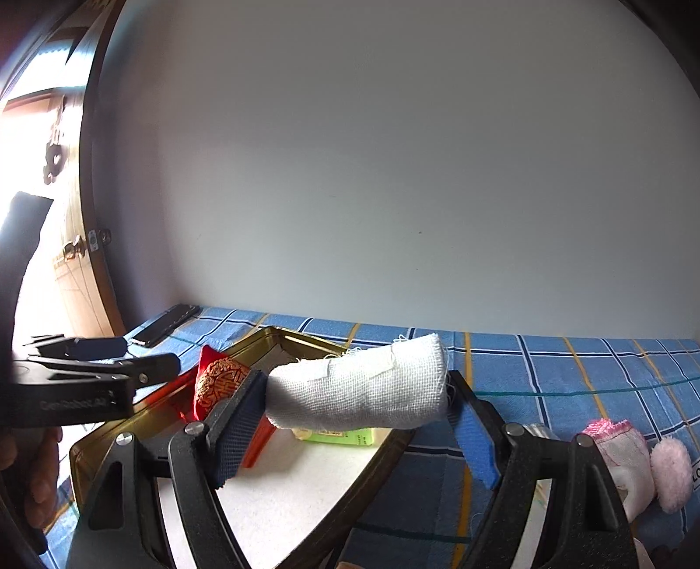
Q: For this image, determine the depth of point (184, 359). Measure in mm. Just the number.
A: 329
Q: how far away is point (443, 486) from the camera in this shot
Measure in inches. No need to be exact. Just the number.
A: 6
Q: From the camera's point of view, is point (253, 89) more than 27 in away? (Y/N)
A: N.
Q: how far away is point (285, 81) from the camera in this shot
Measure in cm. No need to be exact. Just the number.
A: 29
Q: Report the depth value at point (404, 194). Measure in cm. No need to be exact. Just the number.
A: 31
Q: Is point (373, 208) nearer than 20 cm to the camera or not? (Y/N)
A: N.
